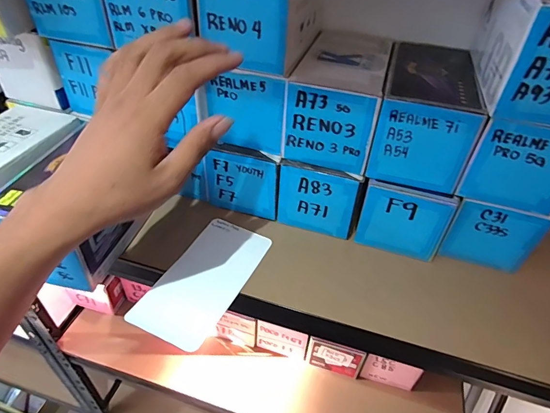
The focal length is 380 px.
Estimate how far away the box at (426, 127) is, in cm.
43.9
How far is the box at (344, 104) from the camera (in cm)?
45.8
